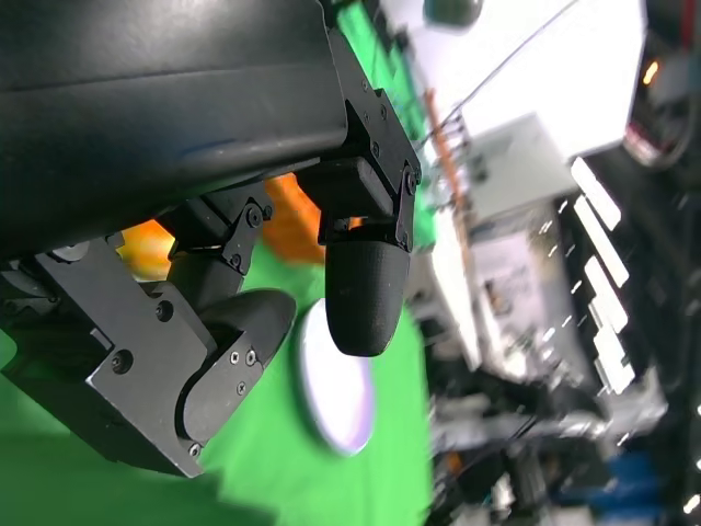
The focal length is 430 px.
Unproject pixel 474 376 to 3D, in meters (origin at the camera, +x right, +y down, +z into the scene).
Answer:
(0.538, 0.518, 1.980)

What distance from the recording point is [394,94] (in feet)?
3.638

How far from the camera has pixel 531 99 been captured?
6.310 feet

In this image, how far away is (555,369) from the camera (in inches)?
90.72

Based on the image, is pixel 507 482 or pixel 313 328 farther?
pixel 507 482

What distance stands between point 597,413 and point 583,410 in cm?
5.7

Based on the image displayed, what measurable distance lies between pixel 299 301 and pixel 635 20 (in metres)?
1.929

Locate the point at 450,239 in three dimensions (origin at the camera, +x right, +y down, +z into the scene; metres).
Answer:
(0.368, -0.099, 1.716)

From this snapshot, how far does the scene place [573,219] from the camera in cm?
524.7

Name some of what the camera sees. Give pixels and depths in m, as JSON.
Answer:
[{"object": "plate", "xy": [341, 384], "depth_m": 0.577}]

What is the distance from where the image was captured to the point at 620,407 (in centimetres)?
246.8

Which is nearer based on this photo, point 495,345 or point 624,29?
point 624,29

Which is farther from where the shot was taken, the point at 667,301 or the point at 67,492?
the point at 667,301

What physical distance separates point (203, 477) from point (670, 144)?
15.594 feet

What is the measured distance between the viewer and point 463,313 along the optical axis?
160.2 centimetres

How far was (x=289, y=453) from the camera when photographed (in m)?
0.437

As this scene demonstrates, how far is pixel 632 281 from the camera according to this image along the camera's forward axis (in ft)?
16.713

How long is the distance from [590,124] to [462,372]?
4.317 feet
